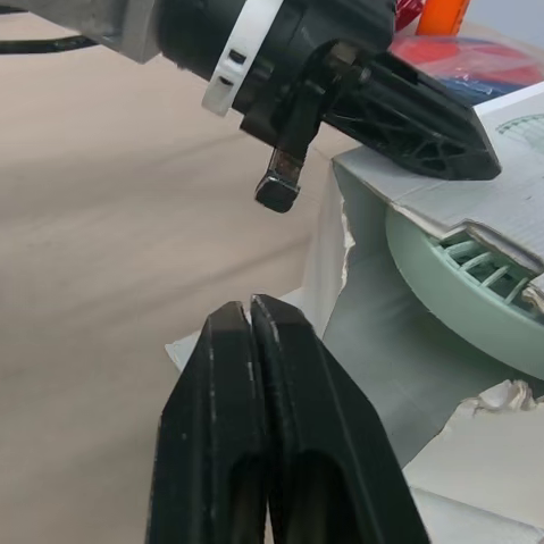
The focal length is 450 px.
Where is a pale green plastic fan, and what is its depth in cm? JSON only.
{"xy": [471, 287], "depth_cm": 14.7}
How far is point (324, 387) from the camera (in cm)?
6.4
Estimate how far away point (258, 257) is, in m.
0.257
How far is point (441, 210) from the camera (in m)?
0.156
